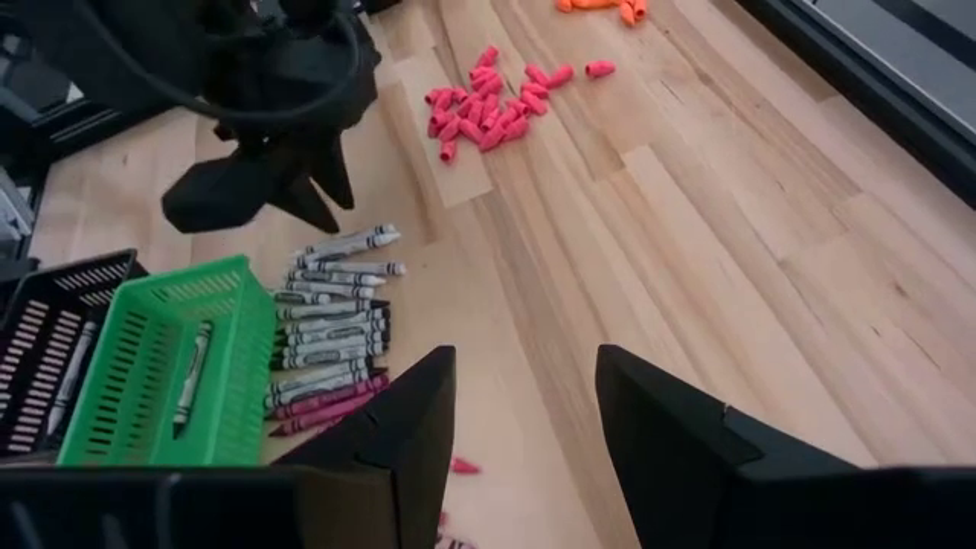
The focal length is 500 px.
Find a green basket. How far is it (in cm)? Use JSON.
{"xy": [119, 432], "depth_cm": 33.6}
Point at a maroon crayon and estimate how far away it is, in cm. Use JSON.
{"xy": [313, 403], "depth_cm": 33.3}
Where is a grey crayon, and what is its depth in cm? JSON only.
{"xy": [363, 292], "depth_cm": 36.5}
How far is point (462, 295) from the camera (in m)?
0.35
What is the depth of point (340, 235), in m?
0.41
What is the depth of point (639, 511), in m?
0.09
